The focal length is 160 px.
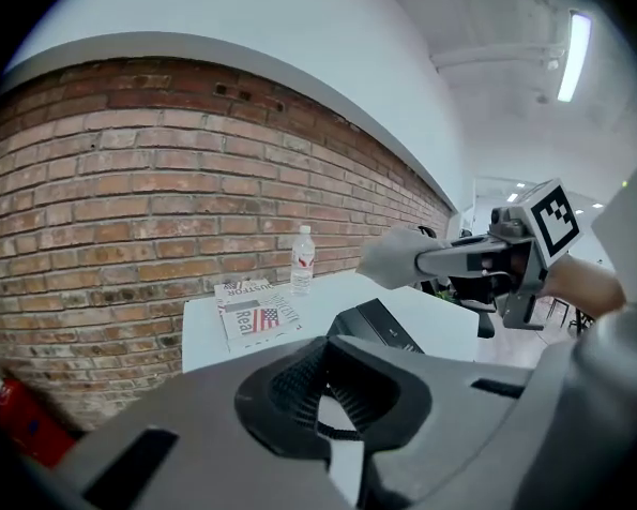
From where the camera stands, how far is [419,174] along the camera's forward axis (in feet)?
3.316

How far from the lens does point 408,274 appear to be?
0.639 ft

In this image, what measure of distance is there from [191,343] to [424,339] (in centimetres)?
54.4

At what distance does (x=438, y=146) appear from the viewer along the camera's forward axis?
1.002m

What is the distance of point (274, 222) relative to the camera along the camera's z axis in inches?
20.96

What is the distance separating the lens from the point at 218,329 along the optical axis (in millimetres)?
323

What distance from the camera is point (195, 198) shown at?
1.213ft

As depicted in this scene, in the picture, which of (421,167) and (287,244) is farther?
(421,167)

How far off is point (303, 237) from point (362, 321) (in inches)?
11.83

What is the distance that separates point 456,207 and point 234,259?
2.816 meters

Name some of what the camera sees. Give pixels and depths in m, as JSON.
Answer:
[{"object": "telephone", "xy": [382, 326], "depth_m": 0.277}]

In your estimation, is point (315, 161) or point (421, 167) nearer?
point (315, 161)

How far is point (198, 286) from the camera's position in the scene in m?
0.422

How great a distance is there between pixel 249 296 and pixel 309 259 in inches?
8.03

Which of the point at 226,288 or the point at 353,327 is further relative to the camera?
the point at 226,288

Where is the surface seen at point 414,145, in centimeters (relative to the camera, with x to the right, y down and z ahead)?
(54.8, -63.8, 74.4)

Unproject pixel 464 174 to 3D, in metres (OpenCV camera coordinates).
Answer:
(2.387, -1.358, 1.952)

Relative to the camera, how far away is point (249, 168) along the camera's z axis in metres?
0.439
